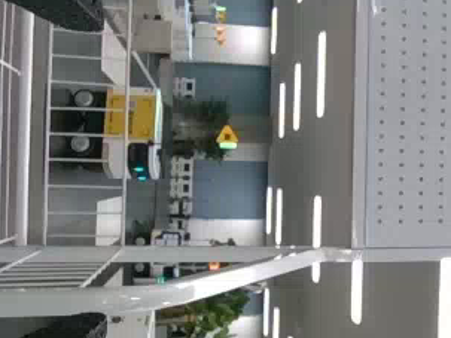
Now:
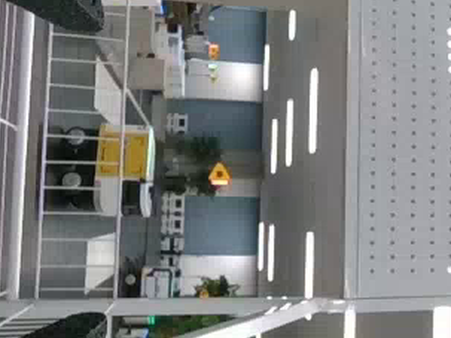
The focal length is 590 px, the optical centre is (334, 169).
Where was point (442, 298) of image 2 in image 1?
[450, 249]
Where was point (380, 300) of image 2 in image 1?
[388, 249]
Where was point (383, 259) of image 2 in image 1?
[391, 210]
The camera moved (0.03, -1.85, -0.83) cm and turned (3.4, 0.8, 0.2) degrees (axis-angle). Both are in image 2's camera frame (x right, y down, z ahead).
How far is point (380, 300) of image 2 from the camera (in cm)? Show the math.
Match in image 1: (388, 249)
Lens distortion: small
Without the rotation = (388, 249) rotated by (-3.4, -0.8, -0.2) degrees = (381, 285)
Parallax in y = 285 - 300 = -15 px
Pixels from centre = 285 - 169 = 116 px
Depth = (focal length * move down - pixels from centre * move ahead) / parallax = (590 * (-1.85) - 116 * (-0.83)) / (-15) = (-1091.5 - (-96.28)) / (-15) = -995.22 / (-15) = 66.3 cm
